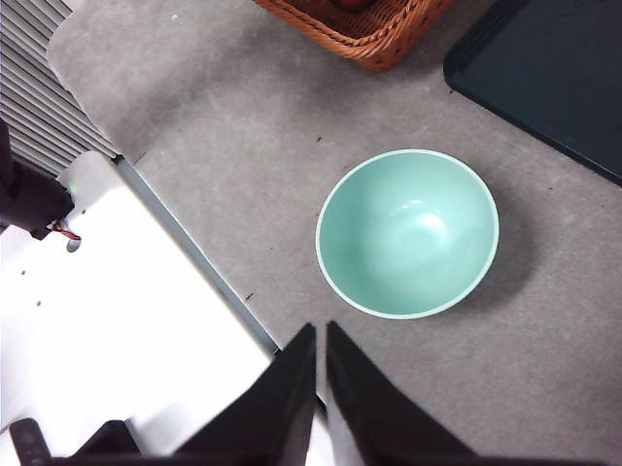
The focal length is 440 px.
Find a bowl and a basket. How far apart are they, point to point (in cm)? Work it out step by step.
Bowl: pixel (406, 232), depth ≈ 34.4 cm
Basket: pixel (376, 36), depth ≈ 34.5 cm
Offset across the image ≈ 15.6 cm
Depth offset = 34.5 − 34.4 = 0.1 cm
Straight-line distance = √(offset across the image² + depth offset²) = √(15.6² + 0.1²) = 15.6 cm
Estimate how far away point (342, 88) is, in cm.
41.9
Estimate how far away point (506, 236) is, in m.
0.318
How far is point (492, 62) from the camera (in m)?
0.368
